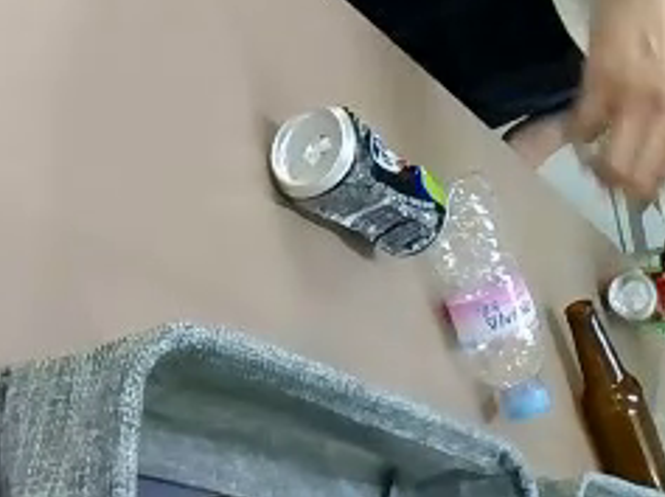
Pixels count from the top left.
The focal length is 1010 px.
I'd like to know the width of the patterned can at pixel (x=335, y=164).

0.053 m

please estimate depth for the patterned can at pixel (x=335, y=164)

0.501 m

